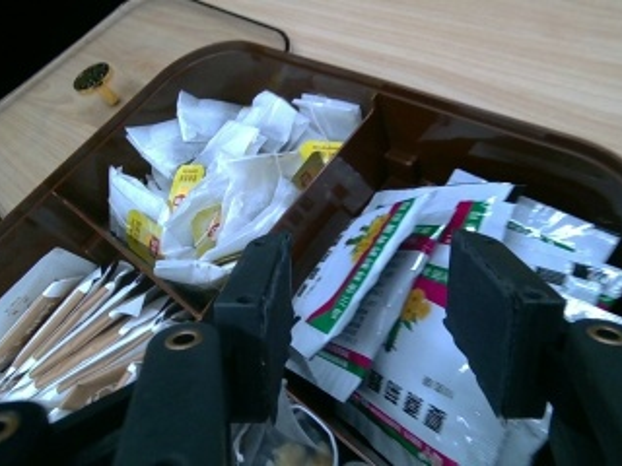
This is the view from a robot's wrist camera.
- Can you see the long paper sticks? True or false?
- true
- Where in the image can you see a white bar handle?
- no white bar handle visible
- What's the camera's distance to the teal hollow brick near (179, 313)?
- not found
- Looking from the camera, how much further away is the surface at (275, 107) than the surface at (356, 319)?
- 67mm
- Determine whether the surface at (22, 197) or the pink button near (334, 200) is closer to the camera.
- no pink button in this image
